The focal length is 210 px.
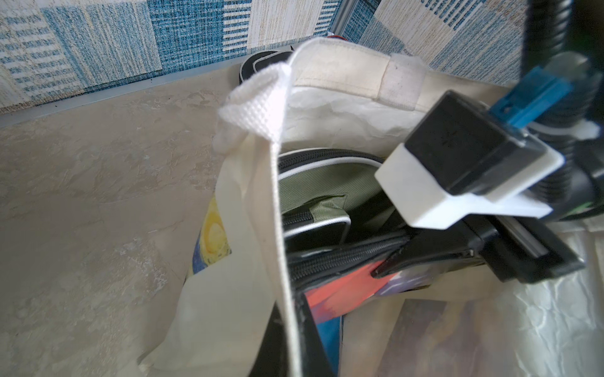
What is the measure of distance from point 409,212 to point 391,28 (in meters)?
0.72

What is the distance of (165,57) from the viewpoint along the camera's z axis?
0.41m

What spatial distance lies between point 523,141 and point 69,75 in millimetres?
514

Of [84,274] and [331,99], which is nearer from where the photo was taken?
[331,99]

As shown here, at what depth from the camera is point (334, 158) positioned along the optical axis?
0.15 metres

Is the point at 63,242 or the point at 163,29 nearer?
the point at 63,242

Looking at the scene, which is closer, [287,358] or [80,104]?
[287,358]

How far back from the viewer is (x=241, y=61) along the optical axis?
506 millimetres

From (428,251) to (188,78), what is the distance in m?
0.47

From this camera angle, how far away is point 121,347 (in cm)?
23.0

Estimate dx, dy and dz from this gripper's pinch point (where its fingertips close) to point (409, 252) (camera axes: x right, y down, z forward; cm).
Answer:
(8.5, -0.3, 5.8)

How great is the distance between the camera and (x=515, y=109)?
0.08m

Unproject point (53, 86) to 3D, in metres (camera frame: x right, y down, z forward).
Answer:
(-0.363, -0.137, 0.321)

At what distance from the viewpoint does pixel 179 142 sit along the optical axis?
35.3 centimetres

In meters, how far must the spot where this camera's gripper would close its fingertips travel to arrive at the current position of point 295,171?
0.07

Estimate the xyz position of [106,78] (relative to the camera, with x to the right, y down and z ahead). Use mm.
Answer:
(-319, -169, 363)

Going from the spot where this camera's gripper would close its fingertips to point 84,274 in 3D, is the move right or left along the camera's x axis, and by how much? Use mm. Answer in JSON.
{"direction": "left", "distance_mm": 242}

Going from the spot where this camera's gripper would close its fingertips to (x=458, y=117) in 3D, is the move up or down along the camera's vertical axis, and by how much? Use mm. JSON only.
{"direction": "up", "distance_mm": 75}

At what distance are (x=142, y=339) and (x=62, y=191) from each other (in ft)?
0.67

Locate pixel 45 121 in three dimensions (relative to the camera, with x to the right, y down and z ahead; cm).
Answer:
(-35.6, -8.4, 30.4)

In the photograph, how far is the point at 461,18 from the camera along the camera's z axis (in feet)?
1.66

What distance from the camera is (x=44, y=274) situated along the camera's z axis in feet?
0.77

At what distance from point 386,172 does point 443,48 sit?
65.5cm

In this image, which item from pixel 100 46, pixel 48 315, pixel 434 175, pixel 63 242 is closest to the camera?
pixel 434 175

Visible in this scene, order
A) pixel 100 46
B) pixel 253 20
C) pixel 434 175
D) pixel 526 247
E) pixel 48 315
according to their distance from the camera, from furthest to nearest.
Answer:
pixel 253 20 → pixel 100 46 → pixel 48 315 → pixel 526 247 → pixel 434 175

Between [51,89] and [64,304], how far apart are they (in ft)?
0.98

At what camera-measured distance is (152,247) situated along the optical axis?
27.7 centimetres
